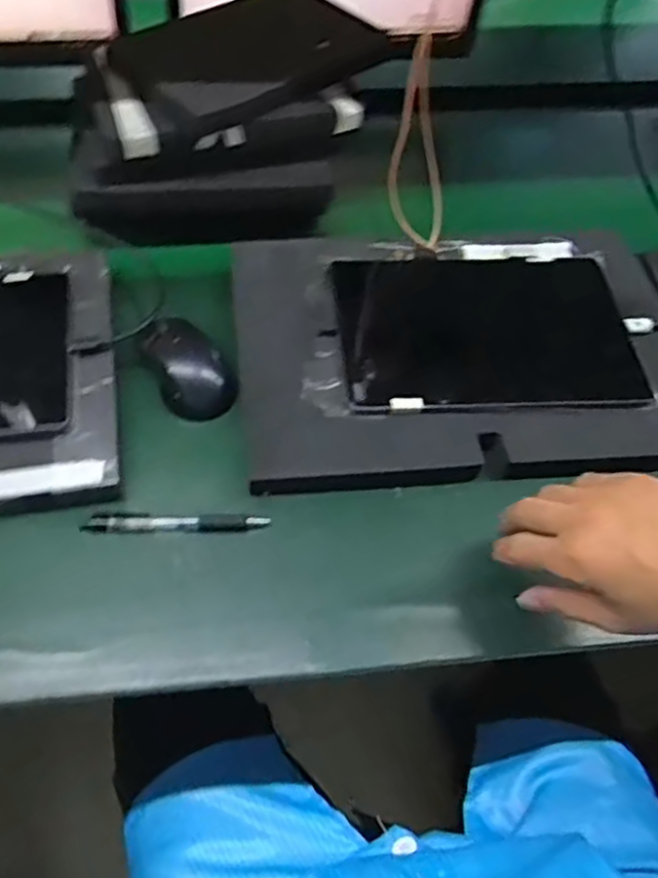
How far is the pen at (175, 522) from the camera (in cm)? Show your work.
Edges: (84, 523), (270, 523)
Physical size parallel to the image plane: about 14.3 cm
Size in the image = 270 - 84 = 186 px
Focal length: about 700 px
Depth = focal length * physical size / size in the image = 700 * 14.3 / 186 = 53.8 cm
